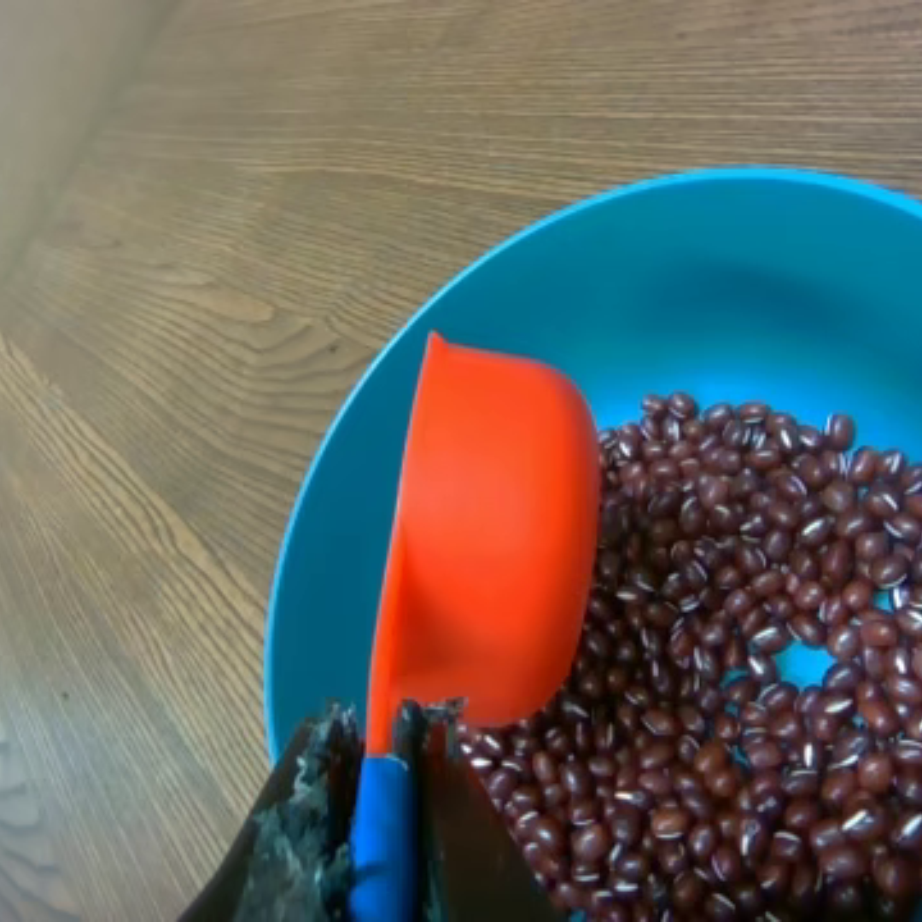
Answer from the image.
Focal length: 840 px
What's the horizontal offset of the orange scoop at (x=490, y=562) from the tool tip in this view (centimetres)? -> 1.2 centimetres right
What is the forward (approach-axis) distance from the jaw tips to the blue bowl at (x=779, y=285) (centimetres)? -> 10.9 centimetres
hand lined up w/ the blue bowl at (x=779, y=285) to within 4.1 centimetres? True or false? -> false
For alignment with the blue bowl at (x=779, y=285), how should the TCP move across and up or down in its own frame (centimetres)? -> 8.2 centimetres right and 3.0 centimetres up
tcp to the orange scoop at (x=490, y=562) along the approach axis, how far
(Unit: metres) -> 0.025 metres
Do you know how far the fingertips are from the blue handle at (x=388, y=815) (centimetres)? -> 2.2 centimetres
